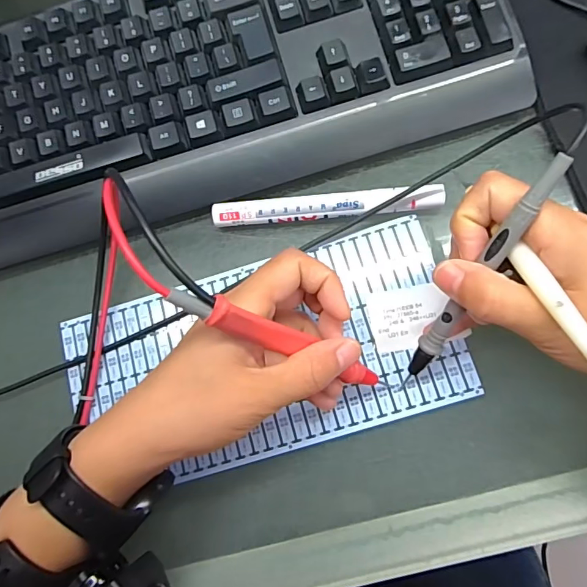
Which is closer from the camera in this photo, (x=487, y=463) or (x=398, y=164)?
(x=487, y=463)

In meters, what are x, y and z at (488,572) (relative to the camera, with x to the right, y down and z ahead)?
(0.185, 0.265, 0.431)

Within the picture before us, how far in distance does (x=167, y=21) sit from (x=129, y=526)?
0.958ft

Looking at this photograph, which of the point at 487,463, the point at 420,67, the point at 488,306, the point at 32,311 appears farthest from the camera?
the point at 32,311

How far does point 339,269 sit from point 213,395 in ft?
0.399

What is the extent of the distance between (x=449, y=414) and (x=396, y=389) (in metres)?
0.032

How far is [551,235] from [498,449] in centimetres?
12.6

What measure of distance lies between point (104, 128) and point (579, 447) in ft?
1.110

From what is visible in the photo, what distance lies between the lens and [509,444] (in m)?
0.254

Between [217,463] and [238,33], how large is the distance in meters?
0.263

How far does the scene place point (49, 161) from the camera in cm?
28.4

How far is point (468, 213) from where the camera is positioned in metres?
0.212

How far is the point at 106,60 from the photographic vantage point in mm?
290

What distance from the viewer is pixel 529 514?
25.0 cm

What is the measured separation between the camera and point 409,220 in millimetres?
286

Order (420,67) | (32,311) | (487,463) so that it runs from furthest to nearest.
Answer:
(32,311), (420,67), (487,463)

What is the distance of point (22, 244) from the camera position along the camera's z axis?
35.4 cm

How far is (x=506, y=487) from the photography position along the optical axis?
0.252 m

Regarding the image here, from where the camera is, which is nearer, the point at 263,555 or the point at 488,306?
the point at 488,306

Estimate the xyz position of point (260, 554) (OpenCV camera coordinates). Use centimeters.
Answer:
(-1.9, 14.8, 25.8)

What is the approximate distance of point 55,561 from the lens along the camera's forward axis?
8.00 inches

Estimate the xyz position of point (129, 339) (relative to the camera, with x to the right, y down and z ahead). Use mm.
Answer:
(-103, 29, 285)

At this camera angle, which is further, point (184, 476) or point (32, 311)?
point (32, 311)
